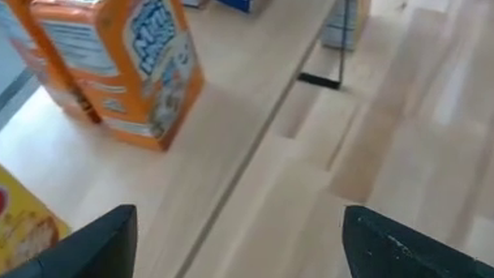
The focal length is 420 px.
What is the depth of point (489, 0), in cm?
51.3
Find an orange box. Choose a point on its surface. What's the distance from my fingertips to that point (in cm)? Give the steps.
Where the fingertips would meet: pixel (246, 226), depth ≈ 11.0 cm
Orange box: pixel (107, 11), depth ≈ 20.8 cm
Forward = object depth − fingertip depth = 20.8 − 11.0 = 9.8 cm
Right of the fingertips ≈ -6.0 cm
Down from the fingertips ≈ -8.9 cm
Straight-line distance = √(forward² + right² + down²) = √(9.8² + (-6.0)² + (-8.9)²) = 14.5 cm
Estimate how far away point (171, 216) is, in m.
0.269
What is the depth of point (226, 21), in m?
0.360
